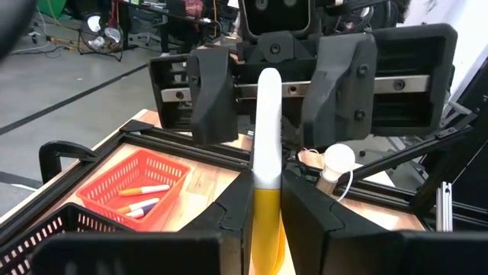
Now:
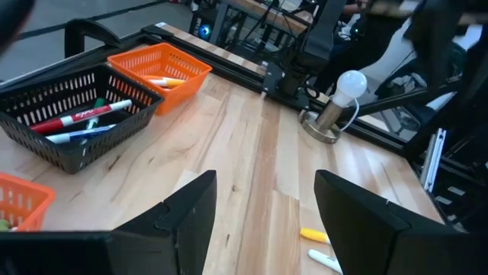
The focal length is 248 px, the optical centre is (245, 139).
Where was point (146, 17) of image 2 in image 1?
[139, 80]
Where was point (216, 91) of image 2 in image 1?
[201, 184]
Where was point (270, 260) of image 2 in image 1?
out of view
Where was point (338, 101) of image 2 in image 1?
[328, 176]
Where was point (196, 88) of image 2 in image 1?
[178, 191]
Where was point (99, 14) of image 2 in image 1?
[96, 85]
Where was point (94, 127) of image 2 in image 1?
out of view
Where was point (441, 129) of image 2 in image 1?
[445, 182]
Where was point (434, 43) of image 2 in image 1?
moved
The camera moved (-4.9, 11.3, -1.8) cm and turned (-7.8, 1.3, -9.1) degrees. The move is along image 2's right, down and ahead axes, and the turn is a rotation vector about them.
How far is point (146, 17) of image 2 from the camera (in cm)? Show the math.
In image 1: (139, 80)
Lens distortion: small
Corrected for the turn = (139, 80) rotated by (7.8, -1.3, 9.1) degrees = (141, 24)
Disparity in y = 24 - 17 = 7 px, too small to triangulate
Depth ≈ 306.6 cm
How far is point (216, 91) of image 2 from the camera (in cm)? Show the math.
In image 1: (201, 184)
Lens distortion: small
Corrected for the turn = (201, 184) rotated by (7.8, -1.3, 9.1) degrees = (192, 142)
Disparity in y = 142 - 91 = 51 px
Pixels from centre = 142 - 139 = 3 px
Depth = (focal length × move down - pixels from centre × move ahead) / disparity = (248 × 11.3 - 3 × (-1.8)) / 51 = (2802.4 - (-5.4)) / 51 = 2807.8 / 51 = 55.1 cm
